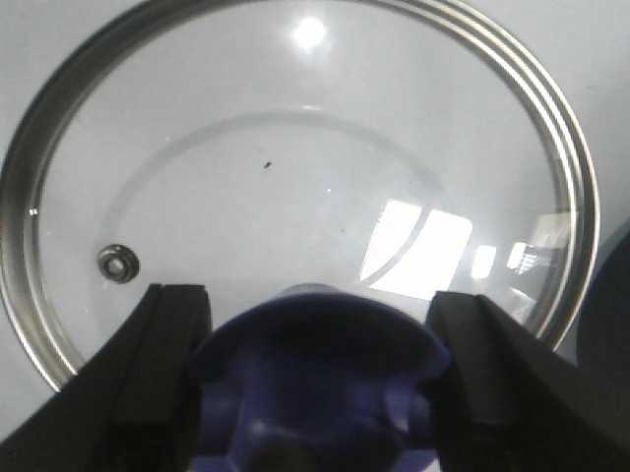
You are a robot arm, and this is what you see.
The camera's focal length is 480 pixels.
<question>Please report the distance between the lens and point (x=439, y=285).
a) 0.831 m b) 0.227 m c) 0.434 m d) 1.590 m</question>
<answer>b</answer>
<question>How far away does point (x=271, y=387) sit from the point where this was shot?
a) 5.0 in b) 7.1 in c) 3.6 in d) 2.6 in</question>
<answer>c</answer>
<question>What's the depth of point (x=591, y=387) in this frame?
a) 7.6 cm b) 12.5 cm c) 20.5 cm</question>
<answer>a</answer>
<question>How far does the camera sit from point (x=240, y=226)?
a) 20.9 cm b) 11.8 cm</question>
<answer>a</answer>
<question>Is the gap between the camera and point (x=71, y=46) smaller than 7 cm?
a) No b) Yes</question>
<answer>a</answer>
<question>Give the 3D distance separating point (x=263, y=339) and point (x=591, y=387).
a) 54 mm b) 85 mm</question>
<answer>a</answer>
